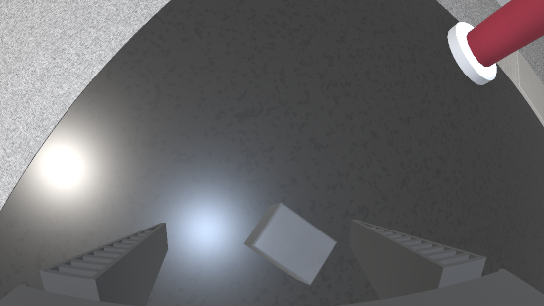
Tell me the along-axis distance from the gripper's tips to the surface at (240, 74). Answer in centimeters. Number only. Answer: 9.0
Determine the lateral and vertical displacement of the end effector required to align it with the block located at (290, 242) in the end effector's frame. Answer in centimeters. Number only. Count left and down as positive. Answer: -2.0, +1.4
how far is the block located at (290, 242) in front of gripper along the direction its pointing
Answer in centimeters. Number only. Answer: 2.3
In the image from the wrist camera, what shift lines the gripper up on the surface at (286, 212)? Answer in centimeters. Number only. Positive means left and down. Answer: -1.8, -0.4
Give me the fingertip distance to the surface at (378, 143). Answer in centimeters. Number only. Answer: 15.0
From the tips of the fingers, how far forward along the approach axis is the surface at (286, 212)? Answer in centimeters. Number only. Answer: 2.9
Move the end effector until it points at the surface at (240, 74) — how far in each direction, sideways and vertical? Answer in centimeters. Number only. Use signs: + is left and down. Answer: +1.1, -9.8
